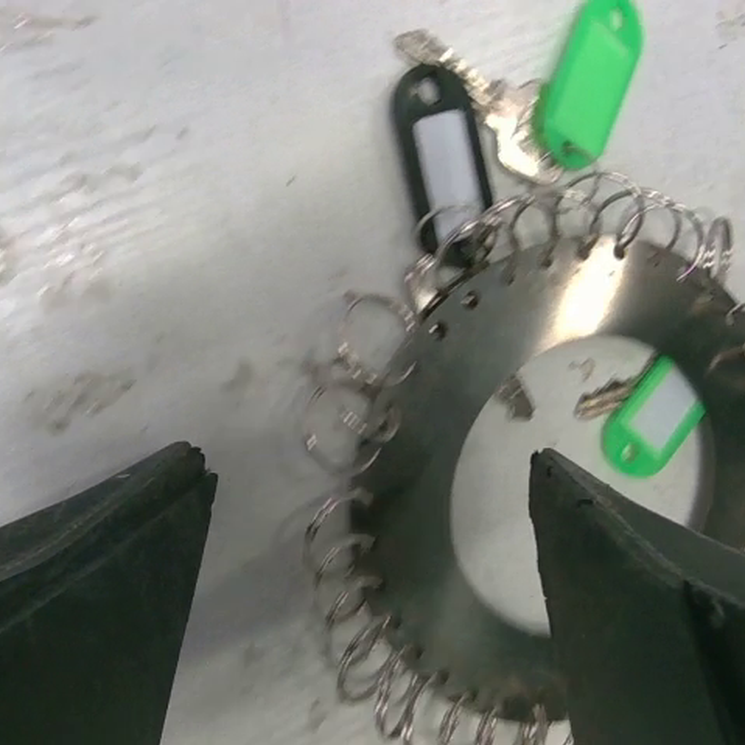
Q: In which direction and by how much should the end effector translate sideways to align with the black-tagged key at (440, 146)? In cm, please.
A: 1.7cm to the right
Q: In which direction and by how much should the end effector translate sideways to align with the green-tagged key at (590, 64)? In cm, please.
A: 5.6cm to the right
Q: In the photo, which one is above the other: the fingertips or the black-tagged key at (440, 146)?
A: the black-tagged key at (440, 146)
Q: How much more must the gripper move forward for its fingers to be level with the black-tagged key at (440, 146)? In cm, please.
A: 6.3cm
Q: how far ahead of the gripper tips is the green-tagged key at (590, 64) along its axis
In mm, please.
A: 92mm
